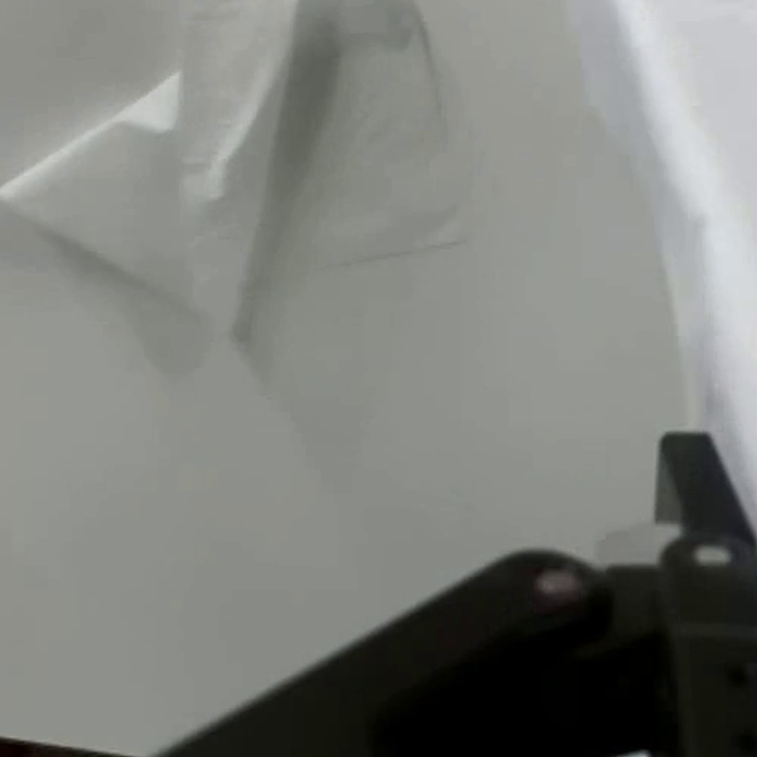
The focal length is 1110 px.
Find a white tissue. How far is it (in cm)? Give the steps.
Location: (276, 167)
Edge pixels: (162, 289), (412, 3)
Size in the image = √((412 − 162)² + (289 − 3)²) = 380 px
Physical size ≈ 17.8 cm
Depth = focal length × physical size ÷ size in the image = 1110 × 17.8 ÷ 380 = 52.0 cm
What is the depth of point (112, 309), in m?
0.539
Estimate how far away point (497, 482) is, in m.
0.609
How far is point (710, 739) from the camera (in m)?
0.090
